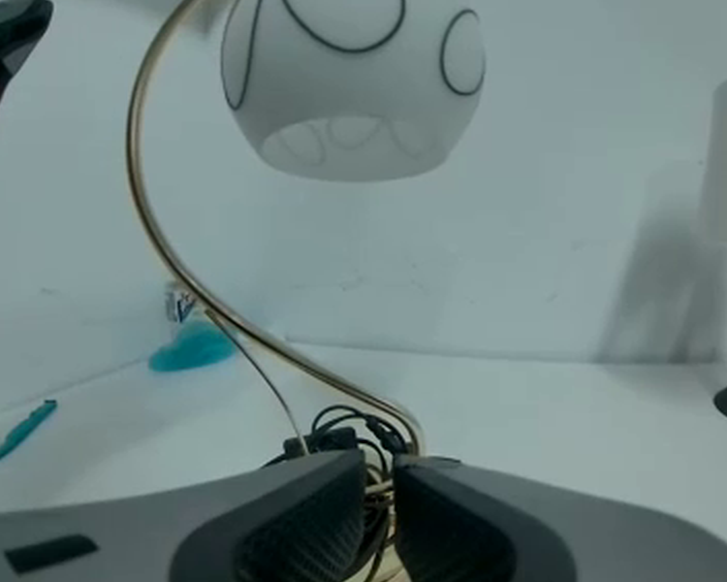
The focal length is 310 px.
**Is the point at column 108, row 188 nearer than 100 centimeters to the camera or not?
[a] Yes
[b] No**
[a] Yes

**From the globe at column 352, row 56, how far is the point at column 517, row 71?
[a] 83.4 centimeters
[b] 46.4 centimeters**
[b] 46.4 centimeters

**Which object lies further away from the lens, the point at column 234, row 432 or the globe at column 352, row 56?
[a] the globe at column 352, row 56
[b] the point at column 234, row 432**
[b] the point at column 234, row 432

